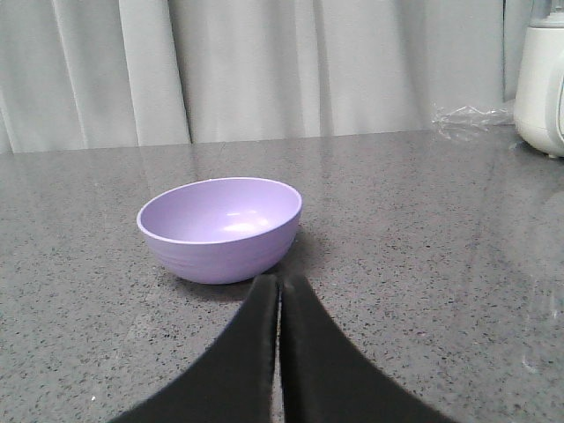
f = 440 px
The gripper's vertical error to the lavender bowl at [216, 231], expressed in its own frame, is 10.2 centimetres down.
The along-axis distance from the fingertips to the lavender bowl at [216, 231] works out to 26.4 centimetres.
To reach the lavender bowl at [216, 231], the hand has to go left.
